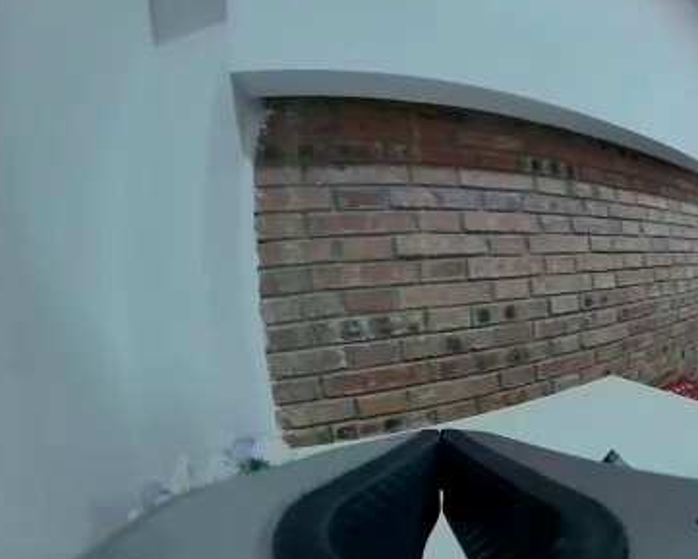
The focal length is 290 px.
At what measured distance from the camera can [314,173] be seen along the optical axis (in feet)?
2.190

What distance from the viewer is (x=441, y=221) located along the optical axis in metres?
0.672

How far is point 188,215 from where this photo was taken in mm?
449

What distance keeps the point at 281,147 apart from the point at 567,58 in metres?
0.798

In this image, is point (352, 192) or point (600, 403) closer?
point (600, 403)

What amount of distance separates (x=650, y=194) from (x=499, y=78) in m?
0.825

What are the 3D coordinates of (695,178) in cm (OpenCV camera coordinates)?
(158.4, -53.0, 72.7)

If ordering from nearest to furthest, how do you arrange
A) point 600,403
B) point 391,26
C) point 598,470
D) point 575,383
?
point 598,470 → point 600,403 → point 391,26 → point 575,383

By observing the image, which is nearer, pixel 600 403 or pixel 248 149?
pixel 600 403

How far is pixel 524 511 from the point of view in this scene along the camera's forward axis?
0.053 meters

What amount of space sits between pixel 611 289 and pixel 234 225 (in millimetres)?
1057

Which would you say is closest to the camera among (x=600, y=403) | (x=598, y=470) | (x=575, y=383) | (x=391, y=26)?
(x=598, y=470)

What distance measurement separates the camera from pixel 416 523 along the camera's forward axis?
0.267 feet

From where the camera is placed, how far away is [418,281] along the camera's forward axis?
0.662 meters

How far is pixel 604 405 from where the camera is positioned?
1.192 ft

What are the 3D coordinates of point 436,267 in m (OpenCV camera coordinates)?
(0.201, -0.028, 0.665)

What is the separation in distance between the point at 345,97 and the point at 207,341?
24.13 inches

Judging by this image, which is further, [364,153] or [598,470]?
[364,153]

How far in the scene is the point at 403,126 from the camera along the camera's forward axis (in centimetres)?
67.8

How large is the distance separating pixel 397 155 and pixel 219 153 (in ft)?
1.275

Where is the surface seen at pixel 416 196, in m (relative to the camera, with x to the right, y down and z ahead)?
(0.154, -0.201, 0.673)

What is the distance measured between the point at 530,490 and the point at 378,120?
2.508 ft

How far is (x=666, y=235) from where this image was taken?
70.3 centimetres
